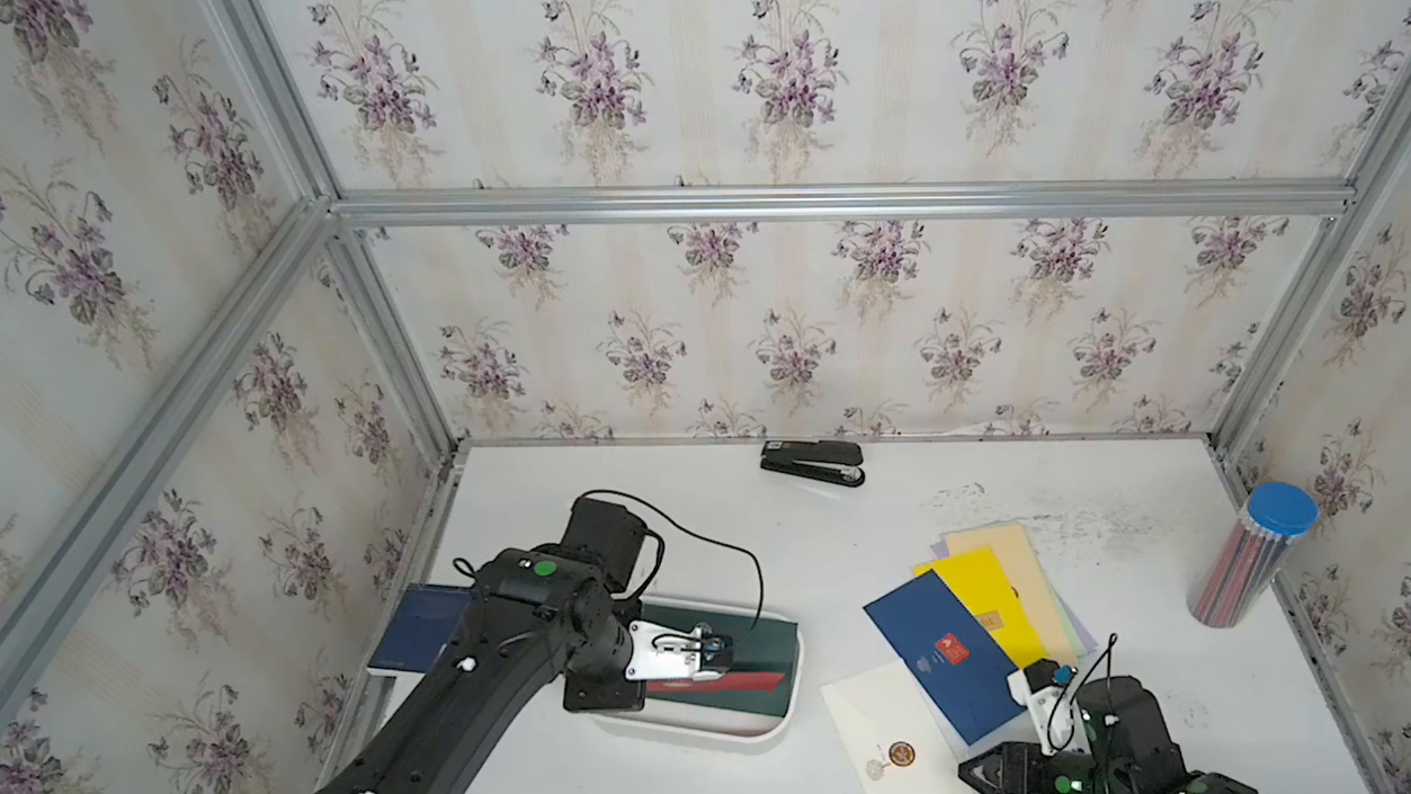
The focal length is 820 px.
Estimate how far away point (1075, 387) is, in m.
1.223
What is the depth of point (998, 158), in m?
0.964
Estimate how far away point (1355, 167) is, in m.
0.952
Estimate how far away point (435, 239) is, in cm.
102.1
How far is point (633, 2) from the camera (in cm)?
83.6
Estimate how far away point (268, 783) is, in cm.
87.5
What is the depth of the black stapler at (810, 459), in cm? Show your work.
Opposite edges: (757, 451), (864, 467)
Physical span ~ 15.7 cm
Span in the image = sqrt((864 - 757)**2 + (467 - 451)**2) = 108 px
Depth = focal length * physical span / span in the image = 820 * 15.7 / 108 = 119.2 cm
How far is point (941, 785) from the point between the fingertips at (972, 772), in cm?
5.4
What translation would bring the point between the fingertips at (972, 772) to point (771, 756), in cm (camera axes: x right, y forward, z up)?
-21.2, 5.6, 0.0
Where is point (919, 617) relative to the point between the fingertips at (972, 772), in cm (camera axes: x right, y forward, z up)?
-3.2, 17.6, 14.0
